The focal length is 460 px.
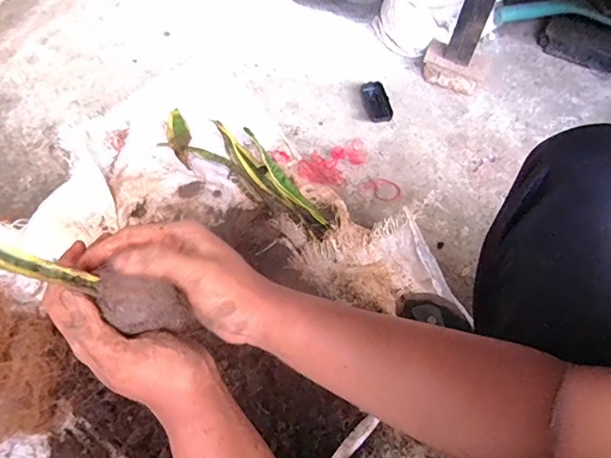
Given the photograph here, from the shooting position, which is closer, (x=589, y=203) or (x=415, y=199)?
(x=589, y=203)

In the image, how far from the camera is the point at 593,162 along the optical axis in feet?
1.225

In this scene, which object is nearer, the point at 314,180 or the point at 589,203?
the point at 589,203

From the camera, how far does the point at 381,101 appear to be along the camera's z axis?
1.008 m

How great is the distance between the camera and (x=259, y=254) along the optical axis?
81.2cm

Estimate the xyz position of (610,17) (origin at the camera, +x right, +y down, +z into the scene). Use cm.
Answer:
(67.3, -46.7, 100.9)

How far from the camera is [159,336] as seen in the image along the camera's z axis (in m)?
0.331

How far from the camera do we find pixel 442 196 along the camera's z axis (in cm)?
90.2

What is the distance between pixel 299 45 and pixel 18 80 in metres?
0.662

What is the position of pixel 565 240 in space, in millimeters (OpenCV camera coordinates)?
(216, 10, 384)

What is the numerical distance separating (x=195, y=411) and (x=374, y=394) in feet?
0.445

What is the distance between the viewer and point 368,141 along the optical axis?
965mm

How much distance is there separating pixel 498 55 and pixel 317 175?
0.527 m

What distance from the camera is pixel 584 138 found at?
39.3cm

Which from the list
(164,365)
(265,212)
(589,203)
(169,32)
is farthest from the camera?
(169,32)

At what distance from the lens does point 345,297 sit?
2.614 feet

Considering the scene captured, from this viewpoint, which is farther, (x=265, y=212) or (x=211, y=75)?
(x=211, y=75)

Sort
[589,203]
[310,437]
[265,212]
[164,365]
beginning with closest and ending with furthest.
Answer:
[164,365]
[589,203]
[310,437]
[265,212]

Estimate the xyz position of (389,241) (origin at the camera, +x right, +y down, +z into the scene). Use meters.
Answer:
(0.151, 0.023, 0.832)

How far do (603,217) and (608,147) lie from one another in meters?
0.060

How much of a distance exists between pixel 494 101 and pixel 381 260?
1.554 feet

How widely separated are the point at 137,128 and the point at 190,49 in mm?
263

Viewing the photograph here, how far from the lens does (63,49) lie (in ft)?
3.654
